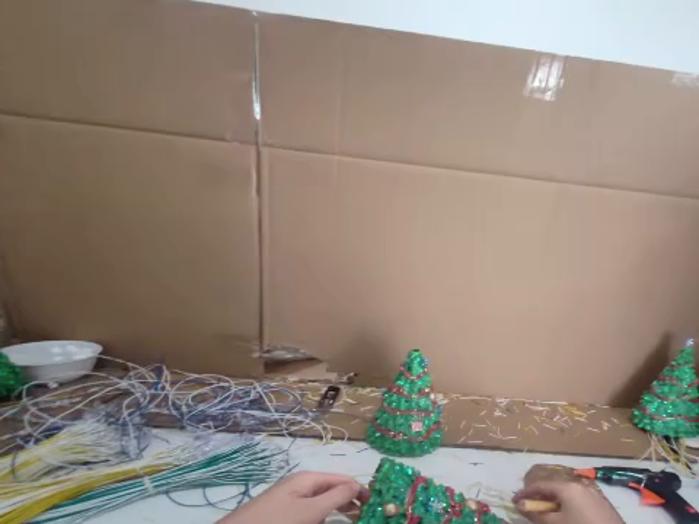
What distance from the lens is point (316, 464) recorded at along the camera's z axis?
0.497m

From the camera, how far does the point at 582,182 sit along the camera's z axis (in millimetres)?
598

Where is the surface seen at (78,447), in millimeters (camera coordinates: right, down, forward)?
(-280, 262, 522)

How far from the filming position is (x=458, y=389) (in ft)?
2.353

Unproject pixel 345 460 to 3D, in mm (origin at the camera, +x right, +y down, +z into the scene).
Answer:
(-8, 304, 505)

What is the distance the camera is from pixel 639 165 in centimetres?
57.8

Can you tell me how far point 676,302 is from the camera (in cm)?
61.8

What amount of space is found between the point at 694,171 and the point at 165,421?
799 millimetres

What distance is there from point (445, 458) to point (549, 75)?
628mm

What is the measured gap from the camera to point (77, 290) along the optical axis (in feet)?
2.543

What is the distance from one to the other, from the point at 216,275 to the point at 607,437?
2.125ft

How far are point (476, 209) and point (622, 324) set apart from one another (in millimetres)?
328

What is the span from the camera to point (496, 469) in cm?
48.3

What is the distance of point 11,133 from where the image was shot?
2.311ft

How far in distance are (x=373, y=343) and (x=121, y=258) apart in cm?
37.7

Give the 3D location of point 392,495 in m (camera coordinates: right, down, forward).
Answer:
(0.031, 0.252, 0.340)

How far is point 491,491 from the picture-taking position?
1.428 ft
